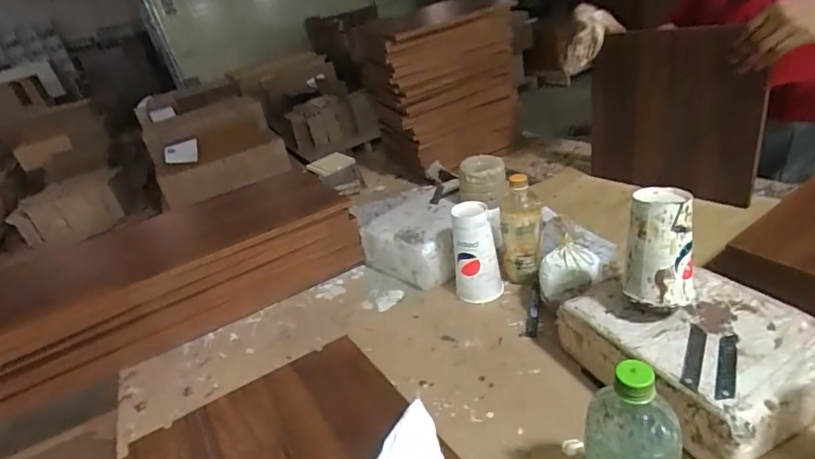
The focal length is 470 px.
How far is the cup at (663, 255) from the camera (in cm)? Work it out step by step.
Edge pixels: (660, 186), (660, 309)
True size ≈ 14.6 cm
Size in pixels = 309 - 186 = 123 px
Distance from the camera = focal length · true size / size in pixels = 470 · 14.6 / 123 = 55.8 cm
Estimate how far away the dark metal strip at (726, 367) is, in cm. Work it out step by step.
Edge pixels: (728, 335), (724, 399)
True size ≈ 6.9 cm
Size in pixels = √((728 - 724)² + (399 - 335)²) = 64 px
Distance from the camera = focal length · true size / size in pixels = 470 · 6.9 / 64 = 50.7 cm
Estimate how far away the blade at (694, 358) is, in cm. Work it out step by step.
Edge pixels: (699, 326), (688, 388)
True size ≈ 7.0 cm
Size in pixels = √((699 - 688)² + (388 - 326)²) = 63 px
Distance from the camera = focal length · true size / size in pixels = 470 · 7.0 / 63 = 52.2 cm
